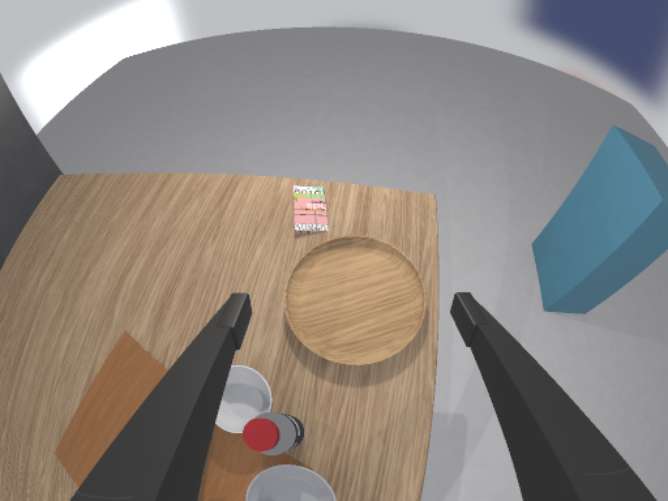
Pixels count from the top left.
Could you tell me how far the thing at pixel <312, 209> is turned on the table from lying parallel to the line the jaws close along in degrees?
84°.
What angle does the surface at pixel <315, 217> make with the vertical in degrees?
78°.
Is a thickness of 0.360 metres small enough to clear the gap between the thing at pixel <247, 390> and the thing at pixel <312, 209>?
No.
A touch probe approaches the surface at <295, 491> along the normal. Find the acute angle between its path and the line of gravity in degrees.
0°.
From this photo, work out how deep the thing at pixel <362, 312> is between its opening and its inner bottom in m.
0.016 metres.
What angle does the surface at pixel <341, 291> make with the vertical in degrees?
90°.
